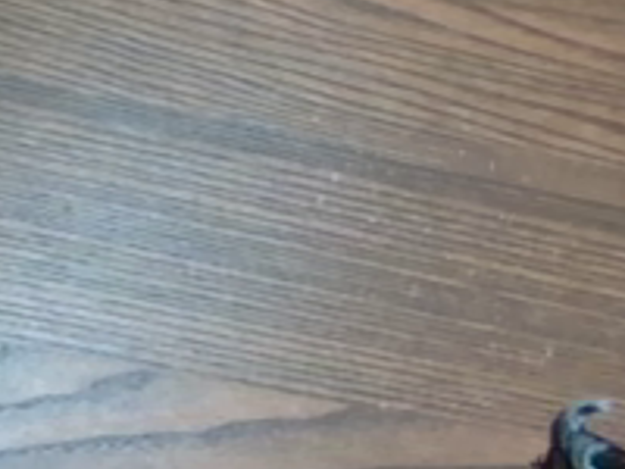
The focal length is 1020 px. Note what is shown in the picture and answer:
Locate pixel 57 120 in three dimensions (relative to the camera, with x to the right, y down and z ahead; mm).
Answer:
(-87, -39, 342)

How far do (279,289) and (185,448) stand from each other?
6.3cm

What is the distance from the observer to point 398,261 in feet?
1.26

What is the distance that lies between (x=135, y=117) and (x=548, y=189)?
16.2 centimetres

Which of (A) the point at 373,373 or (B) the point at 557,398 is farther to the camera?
(B) the point at 557,398

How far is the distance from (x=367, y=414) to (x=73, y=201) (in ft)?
0.40

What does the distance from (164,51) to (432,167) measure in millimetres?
109

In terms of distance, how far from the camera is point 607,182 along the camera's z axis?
1.412 ft

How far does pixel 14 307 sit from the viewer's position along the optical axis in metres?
0.32

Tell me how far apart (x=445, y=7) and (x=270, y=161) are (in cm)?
10.2

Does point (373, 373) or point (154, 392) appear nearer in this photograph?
point (154, 392)

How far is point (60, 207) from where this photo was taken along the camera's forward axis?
13.24 inches

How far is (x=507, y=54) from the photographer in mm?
424

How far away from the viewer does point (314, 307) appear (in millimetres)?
368

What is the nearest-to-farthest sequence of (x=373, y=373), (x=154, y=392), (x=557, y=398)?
(x=154, y=392), (x=373, y=373), (x=557, y=398)

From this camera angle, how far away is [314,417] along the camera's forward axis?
360mm

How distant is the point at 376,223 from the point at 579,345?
87 millimetres

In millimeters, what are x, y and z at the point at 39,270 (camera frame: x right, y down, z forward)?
(-90, 13, 329)

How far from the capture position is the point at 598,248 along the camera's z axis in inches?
16.58

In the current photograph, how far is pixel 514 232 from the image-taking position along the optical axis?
16.05 inches

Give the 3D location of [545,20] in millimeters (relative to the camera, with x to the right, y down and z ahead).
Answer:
(90, -87, 436)

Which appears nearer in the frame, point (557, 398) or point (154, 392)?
point (154, 392)

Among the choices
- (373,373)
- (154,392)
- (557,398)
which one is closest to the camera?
(154,392)
